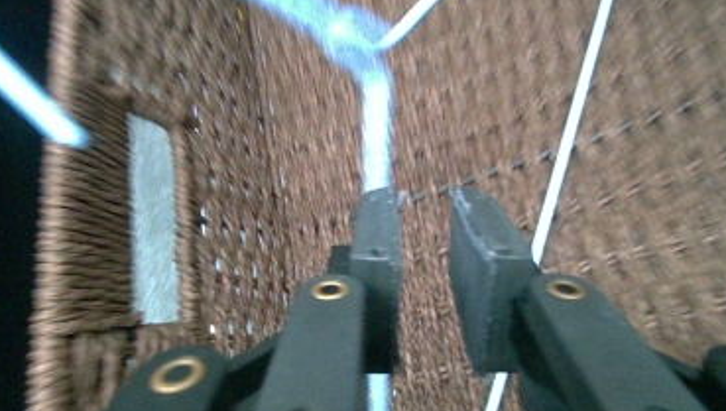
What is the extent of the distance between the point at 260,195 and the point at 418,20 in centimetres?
12.9

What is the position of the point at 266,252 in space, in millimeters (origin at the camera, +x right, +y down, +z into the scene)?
(-48, 23, 215)

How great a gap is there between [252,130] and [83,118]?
0.102 m

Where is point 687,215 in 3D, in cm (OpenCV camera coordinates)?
(13.0, 0.4, 16.4)

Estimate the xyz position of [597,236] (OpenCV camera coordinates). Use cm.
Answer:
(9.9, 1.3, 17.6)

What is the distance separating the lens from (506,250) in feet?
0.251

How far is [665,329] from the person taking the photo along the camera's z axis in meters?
0.160

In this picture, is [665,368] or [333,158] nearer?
[665,368]

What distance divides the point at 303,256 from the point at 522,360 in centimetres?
16.5

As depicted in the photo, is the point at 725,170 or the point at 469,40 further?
the point at 469,40

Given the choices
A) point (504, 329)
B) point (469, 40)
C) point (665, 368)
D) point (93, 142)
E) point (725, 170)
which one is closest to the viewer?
point (665, 368)

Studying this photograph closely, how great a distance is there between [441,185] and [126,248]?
0.444 feet

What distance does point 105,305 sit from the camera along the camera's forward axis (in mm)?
132

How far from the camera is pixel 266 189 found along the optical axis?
0.763ft

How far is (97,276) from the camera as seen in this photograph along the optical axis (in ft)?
0.433

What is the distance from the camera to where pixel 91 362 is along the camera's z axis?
4.87 inches

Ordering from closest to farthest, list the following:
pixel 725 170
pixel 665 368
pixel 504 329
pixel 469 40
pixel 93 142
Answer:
pixel 665 368 < pixel 504 329 < pixel 93 142 < pixel 725 170 < pixel 469 40

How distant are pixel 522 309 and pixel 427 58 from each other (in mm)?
182

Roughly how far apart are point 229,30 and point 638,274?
241mm

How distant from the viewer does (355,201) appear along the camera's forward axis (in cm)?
22.3

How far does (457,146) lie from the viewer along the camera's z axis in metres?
0.209

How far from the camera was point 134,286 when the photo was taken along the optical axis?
14.5 cm

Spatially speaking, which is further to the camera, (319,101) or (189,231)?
(319,101)
